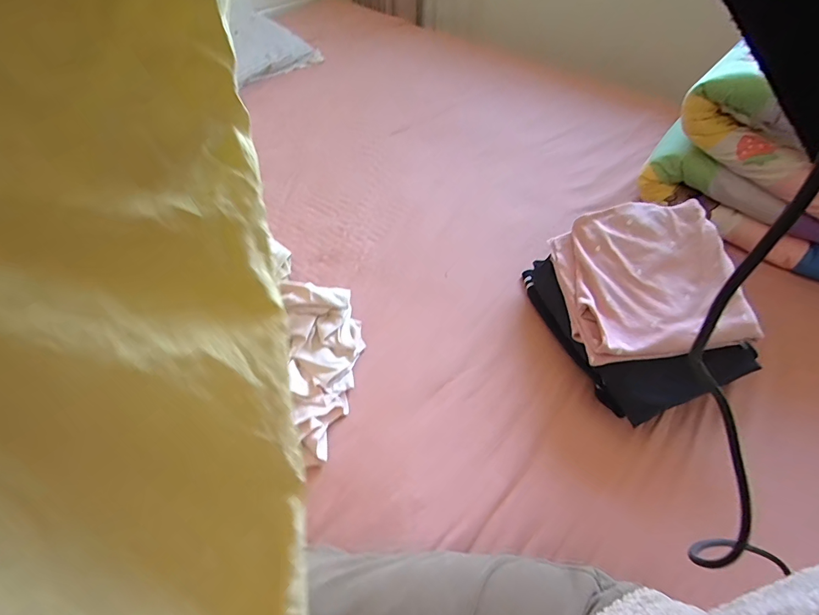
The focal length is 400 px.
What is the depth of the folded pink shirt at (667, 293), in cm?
66.9
